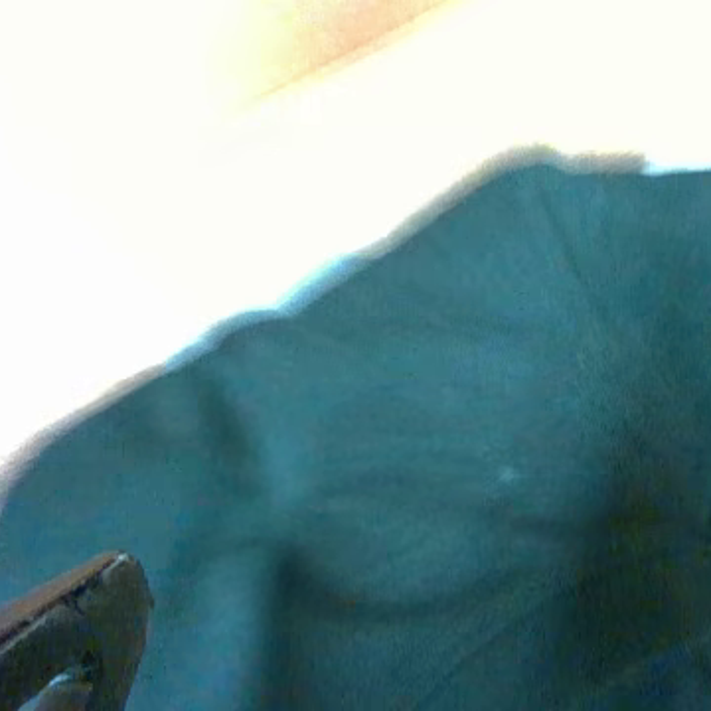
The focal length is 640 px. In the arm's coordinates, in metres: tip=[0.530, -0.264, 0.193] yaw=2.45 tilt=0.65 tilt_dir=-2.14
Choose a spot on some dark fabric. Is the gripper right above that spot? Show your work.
Dark fabric: at (518, 447)
Going straight down, the gripper lands at: (487, 526)
Gap right in the image ≈ 0.015 m
Gap up in the image ≈ 0.034 m
Image right, in the arm's axes = (cos(yaw), sin(yaw)) = (cos(2.45), sin(2.45)) = (-0.770, 0.638)
Image up, in the arm's axes = (-sin(yaw), cos(yaw)) = (-0.638, -0.770)
Move = gap right × image right + gap up × image up = 0.015 × (-0.770, 0.638) + 0.034 × (-0.638, -0.770) = (-0.033, -0.017) m
New position = tip + move = (0.530, -0.264) + (-0.033, -0.017) = (0.497, -0.281) m
Distance to move = √((-0.033)² + (-0.017)²) = 0.037 m
Lined up (within 0.02 m)? 0.037 ≥ 0.02, so no
